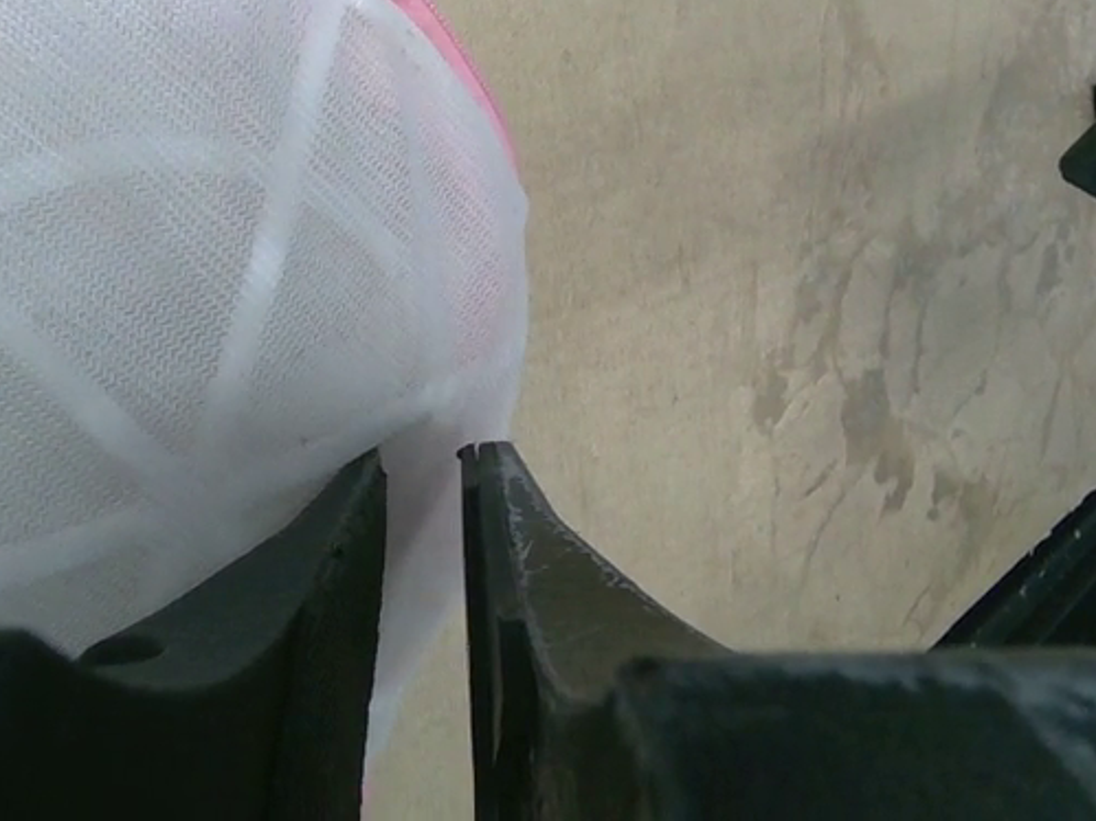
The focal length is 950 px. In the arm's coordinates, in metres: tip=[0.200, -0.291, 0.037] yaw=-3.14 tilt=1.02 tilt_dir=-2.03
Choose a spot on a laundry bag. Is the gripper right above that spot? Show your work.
Laundry bag: pixel (36, 196)
Spot straight below the gripper: (436, 462)
Gap right in the image ~ -0.060 m
Gap up in the image ~ 0.036 m
Image right, in the arm's axes = (cos(yaw), sin(yaw)) = (cos(-3.14), sin(-3.14)) = (-1.000, -0.002)
Image up, in the arm's axes = (-sin(yaw), cos(yaw)) = (0.002, -1.000)
Move = gap right * image right + gap up * image up = -0.060 * (-1.000, -0.002) + 0.036 * (0.002, -1.000) = (0.060, -0.036) m
Target = tip + move = (0.200, -0.291) + (0.060, -0.036) = (0.260, -0.327) m
Distance to move = sqrt(0.060**2 + (-0.036)**2) = 0.070 m
Lined up (within 0.02 m)? 0.070 >= 0.02, so no
